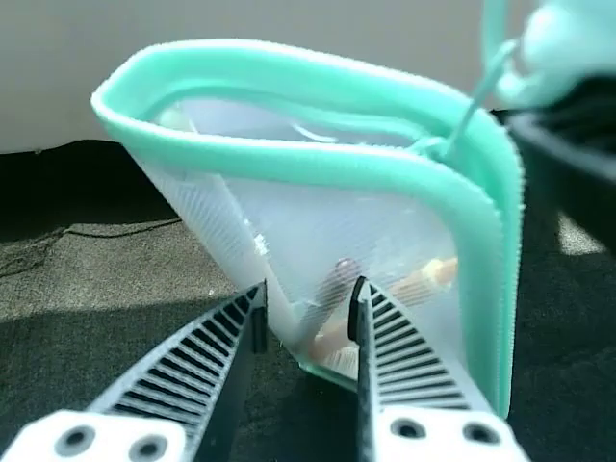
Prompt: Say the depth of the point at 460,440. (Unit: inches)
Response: about 2.8 in

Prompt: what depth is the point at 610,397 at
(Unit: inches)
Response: about 12.0 in

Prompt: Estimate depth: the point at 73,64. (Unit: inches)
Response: about 14.1 in

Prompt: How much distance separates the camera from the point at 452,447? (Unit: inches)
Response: about 2.8 in

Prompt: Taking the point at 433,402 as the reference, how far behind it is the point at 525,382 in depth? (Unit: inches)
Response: about 8.8 in

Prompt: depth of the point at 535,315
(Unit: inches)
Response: about 13.3 in

